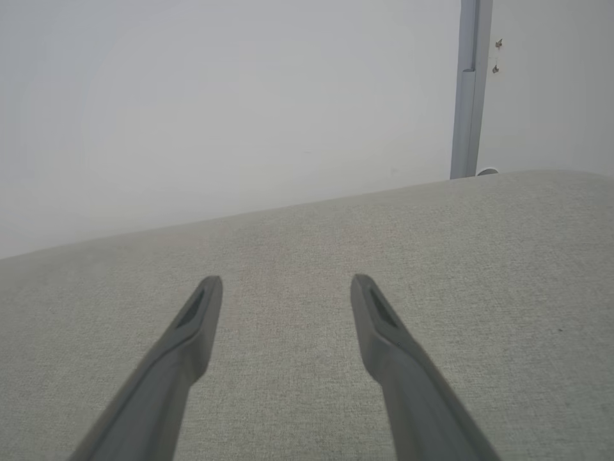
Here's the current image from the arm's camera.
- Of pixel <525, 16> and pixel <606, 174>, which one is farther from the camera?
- Pixel <606, 174>.
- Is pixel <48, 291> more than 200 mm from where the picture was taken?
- Yep.
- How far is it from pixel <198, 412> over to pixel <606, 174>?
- Approximately 809 mm.
